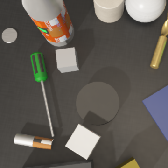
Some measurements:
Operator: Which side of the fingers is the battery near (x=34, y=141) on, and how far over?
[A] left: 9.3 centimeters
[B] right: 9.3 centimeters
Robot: [A] left: 9.3 centimeters
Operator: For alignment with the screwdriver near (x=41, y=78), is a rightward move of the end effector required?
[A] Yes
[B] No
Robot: [B] No
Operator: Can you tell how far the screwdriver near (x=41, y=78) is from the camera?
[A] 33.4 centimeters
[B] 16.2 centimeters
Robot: [A] 33.4 centimeters
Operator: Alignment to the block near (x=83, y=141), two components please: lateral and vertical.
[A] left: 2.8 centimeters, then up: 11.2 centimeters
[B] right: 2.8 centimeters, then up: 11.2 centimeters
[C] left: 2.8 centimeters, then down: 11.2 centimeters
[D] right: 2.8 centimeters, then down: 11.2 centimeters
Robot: [C] left: 2.8 centimeters, then down: 11.2 centimeters
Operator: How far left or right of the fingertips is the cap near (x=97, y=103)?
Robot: Left: 1.0 centimeters
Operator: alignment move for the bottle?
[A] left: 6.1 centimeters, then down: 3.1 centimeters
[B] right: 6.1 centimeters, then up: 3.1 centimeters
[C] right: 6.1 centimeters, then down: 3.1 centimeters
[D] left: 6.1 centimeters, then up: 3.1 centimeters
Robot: [D] left: 6.1 centimeters, then up: 3.1 centimeters
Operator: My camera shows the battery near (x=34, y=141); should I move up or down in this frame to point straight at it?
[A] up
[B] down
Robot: [B] down
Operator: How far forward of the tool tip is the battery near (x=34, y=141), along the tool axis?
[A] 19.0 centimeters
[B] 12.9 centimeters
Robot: [A] 19.0 centimeters
